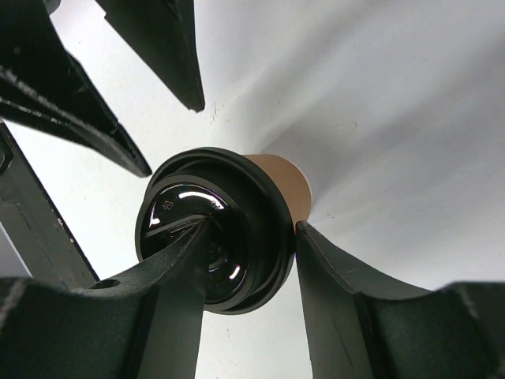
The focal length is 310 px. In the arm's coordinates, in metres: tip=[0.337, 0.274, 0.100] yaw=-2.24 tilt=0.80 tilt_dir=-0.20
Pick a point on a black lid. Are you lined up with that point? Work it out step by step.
Black lid: at (216, 236)
Where the gripper would land if it went straight down: (254, 227)
Offset right in the picture ≈ -0.014 m
Offset up in the picture ≈ -0.003 m
Picture right, in the arm's axes = (cos(yaw), sin(yaw)) = (cos(-2.24), sin(-2.24)) = (-0.620, -0.784)
Picture up, in the arm's axes = (-sin(yaw), cos(yaw)) = (0.784, -0.620)
Move = offset right × picture right + offset up × picture up = -0.014 × (-0.620, -0.784) + (-0.003) × (0.784, -0.620) = (0.006, 0.013) m
Goal = tip + move = (0.337, 0.274) + (0.006, 0.013) = (0.343, 0.287) m
Distance to move = √(0.006² + 0.013²) = 0.014 m
Lined up (within 0.02 m)? 0.014 < 0.02, so yes
